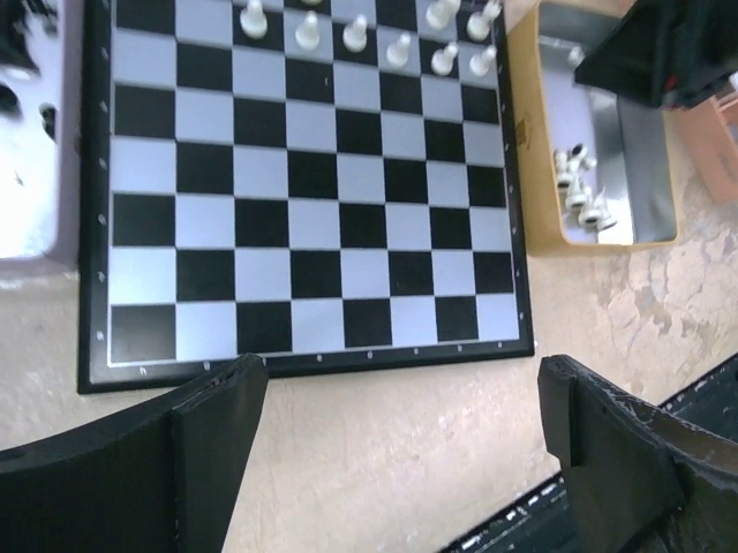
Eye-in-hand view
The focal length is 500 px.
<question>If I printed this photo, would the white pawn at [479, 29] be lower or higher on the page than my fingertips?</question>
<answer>higher</answer>
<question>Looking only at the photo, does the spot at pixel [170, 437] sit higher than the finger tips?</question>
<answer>no</answer>
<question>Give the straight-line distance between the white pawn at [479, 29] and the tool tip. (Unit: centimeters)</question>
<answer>31.5</answer>
